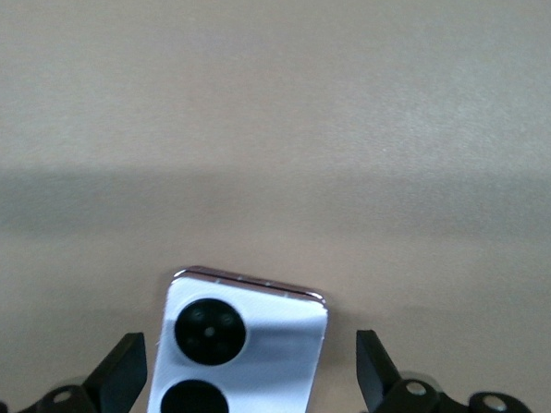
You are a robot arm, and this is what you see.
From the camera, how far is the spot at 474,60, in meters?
0.162 meters.

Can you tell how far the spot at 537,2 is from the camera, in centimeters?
16.0 centimeters.

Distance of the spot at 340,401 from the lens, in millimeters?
181 millimeters.

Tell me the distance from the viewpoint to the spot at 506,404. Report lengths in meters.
0.093 meters.

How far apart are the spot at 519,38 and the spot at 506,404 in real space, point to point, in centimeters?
15.4 centimeters.

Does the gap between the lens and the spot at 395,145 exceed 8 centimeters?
Yes.

